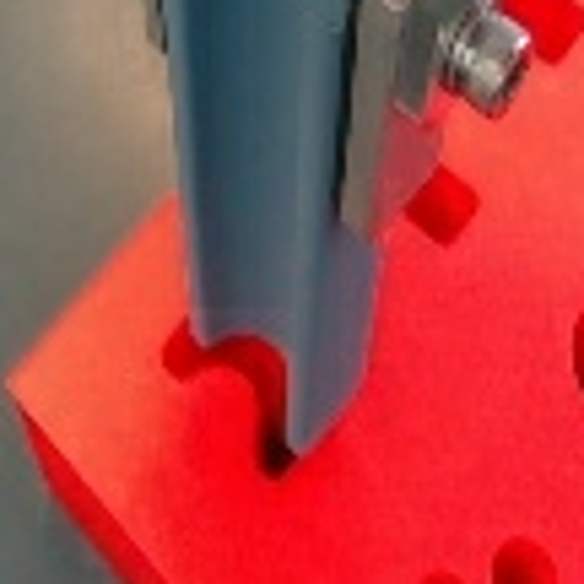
The surface at column 2, row 278 has a depth from the camera of 11.3 in.
From the surface at column 62, row 56 to the surface at column 354, row 446 it is 7.5 in.
The distance between the lens and the surface at column 337, row 191 is 5.4 in.
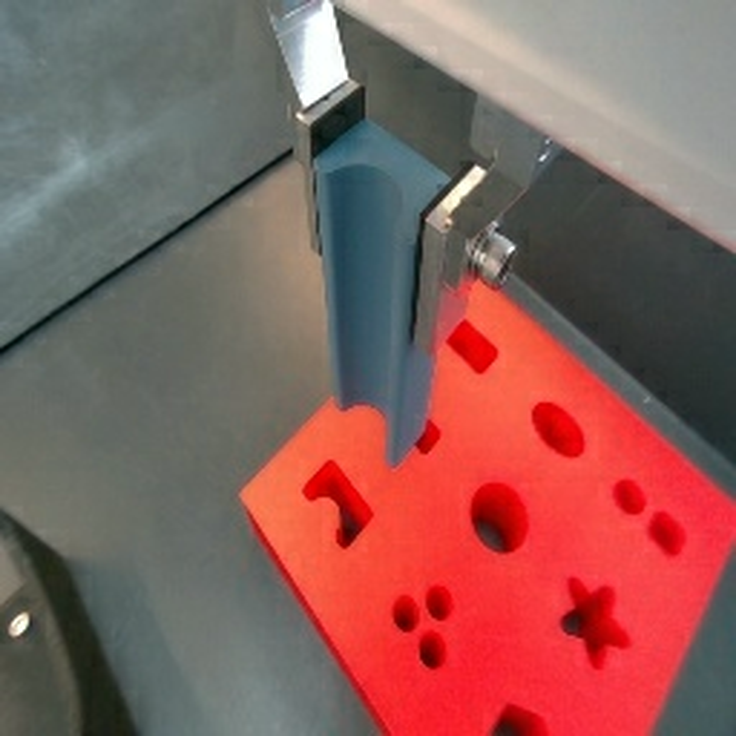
The surface at column 633, row 116 has a depth from the camera of 2.6 in.
From the surface at column 587, row 553 to the surface at column 438, row 58 it is 10.1 in.
The distance between the lens and the surface at column 352, row 648 is 9.7 in.
